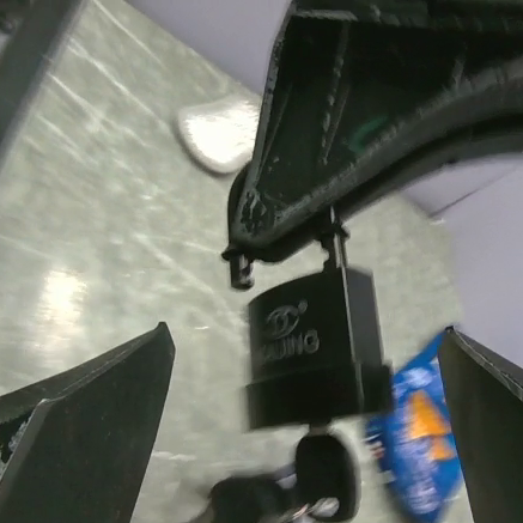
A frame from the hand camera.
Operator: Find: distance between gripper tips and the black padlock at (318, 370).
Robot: I estimate 1.1 cm.
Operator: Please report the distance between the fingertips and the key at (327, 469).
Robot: 3.9 cm away.
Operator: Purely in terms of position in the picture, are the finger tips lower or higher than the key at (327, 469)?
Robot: The finger tips are higher in the picture.
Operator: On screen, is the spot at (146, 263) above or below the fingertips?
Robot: In the photo, the spot at (146, 263) is above the fingertips.
